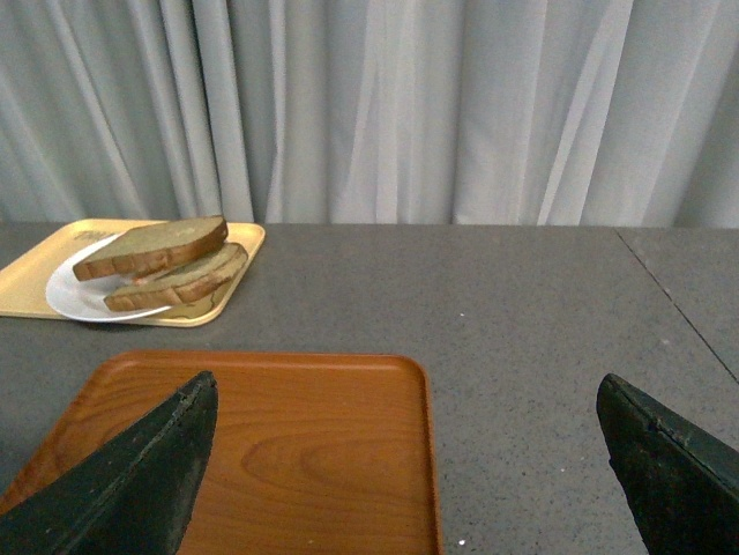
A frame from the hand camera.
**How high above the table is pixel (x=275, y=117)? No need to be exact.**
158 mm

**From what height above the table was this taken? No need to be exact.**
312 mm

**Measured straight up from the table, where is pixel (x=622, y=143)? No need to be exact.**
129 mm

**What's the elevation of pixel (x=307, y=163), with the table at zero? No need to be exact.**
89 mm

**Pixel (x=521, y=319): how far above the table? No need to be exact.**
0 mm

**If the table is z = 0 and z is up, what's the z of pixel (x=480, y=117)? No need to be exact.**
161 mm

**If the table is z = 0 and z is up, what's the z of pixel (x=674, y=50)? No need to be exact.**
237 mm

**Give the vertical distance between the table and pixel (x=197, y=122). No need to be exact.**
151 mm

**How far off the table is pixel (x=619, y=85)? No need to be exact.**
199 mm

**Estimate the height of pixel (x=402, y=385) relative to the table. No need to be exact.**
0 mm

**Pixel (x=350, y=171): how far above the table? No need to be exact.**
86 mm

